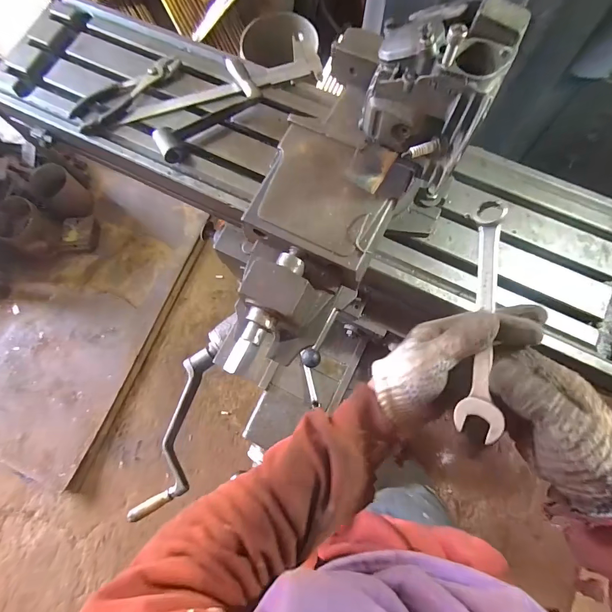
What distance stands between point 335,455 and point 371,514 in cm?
21.1

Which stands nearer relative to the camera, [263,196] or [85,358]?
[263,196]

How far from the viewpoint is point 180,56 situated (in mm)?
572

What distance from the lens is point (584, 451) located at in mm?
249

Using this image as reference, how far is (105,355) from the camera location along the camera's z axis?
1321 mm

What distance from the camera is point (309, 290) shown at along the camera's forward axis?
36.0cm

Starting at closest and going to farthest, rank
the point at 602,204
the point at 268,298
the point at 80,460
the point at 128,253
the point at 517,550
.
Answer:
the point at 268,298
the point at 602,204
the point at 517,550
the point at 80,460
the point at 128,253

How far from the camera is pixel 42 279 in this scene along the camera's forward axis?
1312 mm

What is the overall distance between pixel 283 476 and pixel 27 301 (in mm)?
1466

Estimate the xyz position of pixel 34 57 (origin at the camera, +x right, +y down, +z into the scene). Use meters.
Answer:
(-0.454, -0.417, 0.587)

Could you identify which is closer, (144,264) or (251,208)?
(251,208)

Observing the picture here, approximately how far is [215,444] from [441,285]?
1.09 metres

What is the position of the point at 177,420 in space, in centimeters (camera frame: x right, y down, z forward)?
(-26.6, 23.6, 72.7)

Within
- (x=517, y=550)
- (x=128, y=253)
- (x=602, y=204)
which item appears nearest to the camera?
(x=602, y=204)

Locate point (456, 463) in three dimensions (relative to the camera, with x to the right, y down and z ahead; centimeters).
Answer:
(51.9, 54.3, 120.7)

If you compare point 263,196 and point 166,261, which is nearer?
point 263,196

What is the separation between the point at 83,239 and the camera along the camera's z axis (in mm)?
1360

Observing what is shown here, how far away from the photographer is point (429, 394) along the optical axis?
31.3 cm

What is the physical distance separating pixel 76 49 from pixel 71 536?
1367mm

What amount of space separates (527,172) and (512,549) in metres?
1.17

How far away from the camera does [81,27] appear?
0.61m

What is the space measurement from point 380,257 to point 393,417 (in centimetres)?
25.4

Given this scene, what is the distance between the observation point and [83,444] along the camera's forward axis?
1.22 m
